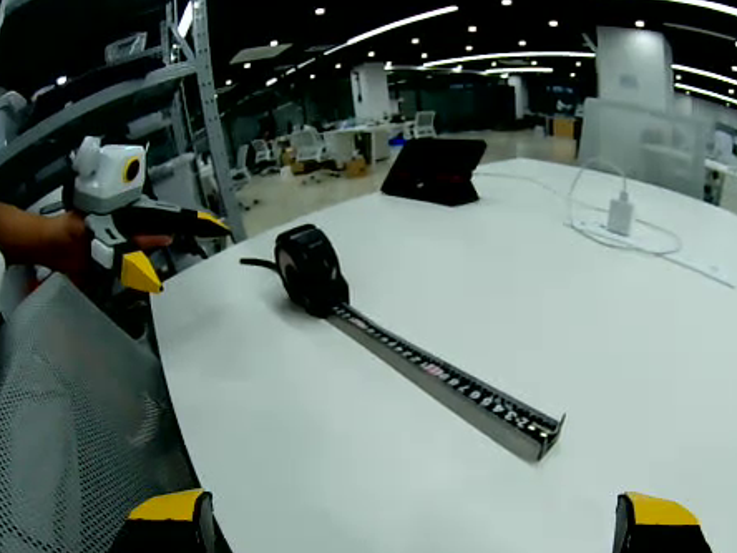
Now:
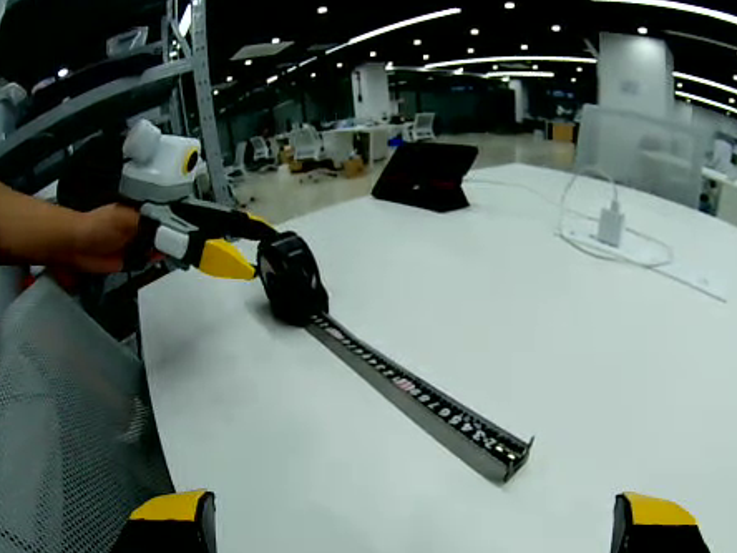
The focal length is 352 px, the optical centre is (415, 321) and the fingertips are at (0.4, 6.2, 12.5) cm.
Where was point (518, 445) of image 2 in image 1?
[550, 424]
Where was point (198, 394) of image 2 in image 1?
[219, 387]
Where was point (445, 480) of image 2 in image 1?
[473, 463]
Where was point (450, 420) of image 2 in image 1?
[481, 402]
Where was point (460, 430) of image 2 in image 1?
[492, 412]
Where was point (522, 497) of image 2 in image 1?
[551, 477]
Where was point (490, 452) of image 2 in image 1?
[523, 431]
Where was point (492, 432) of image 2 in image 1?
[523, 412]
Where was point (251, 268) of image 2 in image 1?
[269, 261]
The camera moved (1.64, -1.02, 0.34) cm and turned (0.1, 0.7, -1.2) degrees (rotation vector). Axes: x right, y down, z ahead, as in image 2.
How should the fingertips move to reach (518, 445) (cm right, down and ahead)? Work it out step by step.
In image 1: (550, 424)
Lens distortion: too large to triangulate
Depth by eye ≈ 19.7 cm
Right of the camera ≈ 6.2 cm
Down from the camera ≈ 7.5 cm
Offset = (right, down, depth) - fingertips = (6.2, 7.5, 19.7) - (0.4, 6.2, 12.5) = (5.8, 1.3, 7.2) cm
Between the fingers? no
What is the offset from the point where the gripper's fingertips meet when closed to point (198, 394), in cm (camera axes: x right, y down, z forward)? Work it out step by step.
In image 1: (219, 387)
Lens distortion: too large to triangulate
Depth by eye ≈ 27.4 cm
Right of the camera ≈ -20.0 cm
Down from the camera ≈ 6.7 cm
Offset = (right, down, depth) - fingertips = (-20.0, 6.7, 27.4) - (0.4, 6.2, 12.5) = (-20.4, 0.5, 14.9) cm
Between the fingers? no
